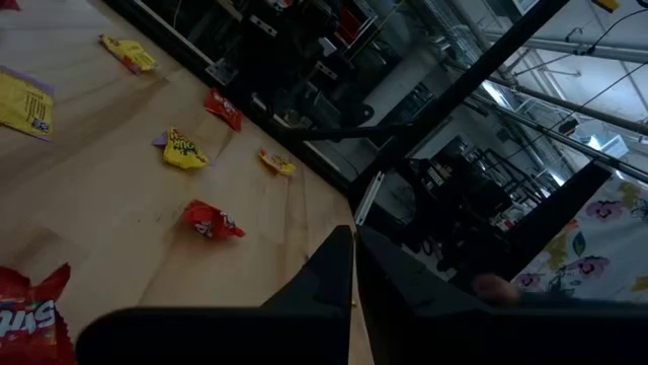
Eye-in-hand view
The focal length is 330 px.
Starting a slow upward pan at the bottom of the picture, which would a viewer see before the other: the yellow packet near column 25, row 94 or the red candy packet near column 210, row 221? the red candy packet
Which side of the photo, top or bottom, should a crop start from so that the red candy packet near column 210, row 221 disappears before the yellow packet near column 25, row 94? bottom
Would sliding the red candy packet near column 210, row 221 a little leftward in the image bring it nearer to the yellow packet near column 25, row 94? yes
